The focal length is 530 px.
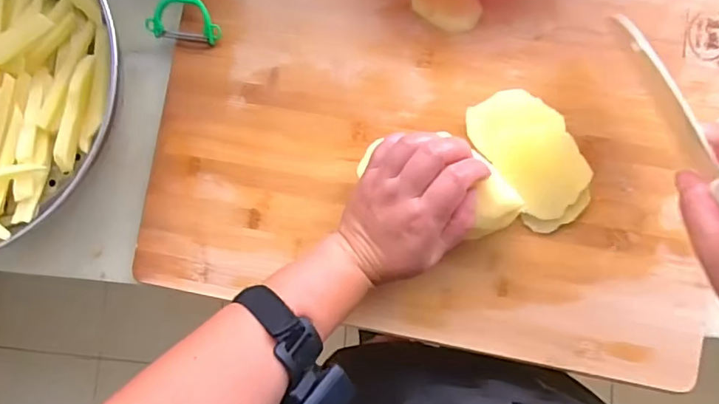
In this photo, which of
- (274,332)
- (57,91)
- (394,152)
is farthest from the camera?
(57,91)

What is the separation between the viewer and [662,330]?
0.46 metres

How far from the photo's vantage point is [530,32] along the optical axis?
0.47m

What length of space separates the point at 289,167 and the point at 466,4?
0.697ft

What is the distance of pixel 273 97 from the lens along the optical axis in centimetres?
47.2

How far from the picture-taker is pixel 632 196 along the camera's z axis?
0.46 metres

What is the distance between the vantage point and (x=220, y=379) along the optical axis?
0.31 m

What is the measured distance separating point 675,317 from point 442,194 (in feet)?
0.81

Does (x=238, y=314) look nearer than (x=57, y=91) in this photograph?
Yes

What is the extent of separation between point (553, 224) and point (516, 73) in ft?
0.44

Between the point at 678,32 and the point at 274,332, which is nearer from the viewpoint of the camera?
the point at 274,332

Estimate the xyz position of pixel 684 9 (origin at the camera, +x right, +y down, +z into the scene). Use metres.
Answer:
(0.275, -0.165, 0.467)

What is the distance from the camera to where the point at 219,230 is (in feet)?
1.53

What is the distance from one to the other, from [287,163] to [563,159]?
0.23 m

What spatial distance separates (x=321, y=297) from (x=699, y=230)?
0.24 m

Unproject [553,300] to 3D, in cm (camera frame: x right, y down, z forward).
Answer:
(16.2, 8.2, 46.7)

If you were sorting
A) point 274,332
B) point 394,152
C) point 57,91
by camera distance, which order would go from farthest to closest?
point 57,91
point 394,152
point 274,332

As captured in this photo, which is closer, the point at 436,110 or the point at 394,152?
the point at 394,152

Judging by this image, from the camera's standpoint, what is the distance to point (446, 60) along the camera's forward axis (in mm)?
469

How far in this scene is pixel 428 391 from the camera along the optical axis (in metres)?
0.45

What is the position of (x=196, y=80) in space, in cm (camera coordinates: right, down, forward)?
(-15.0, -11.2, 46.6)

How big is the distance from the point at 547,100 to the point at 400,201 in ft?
0.63

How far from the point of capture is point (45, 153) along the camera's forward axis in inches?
17.87
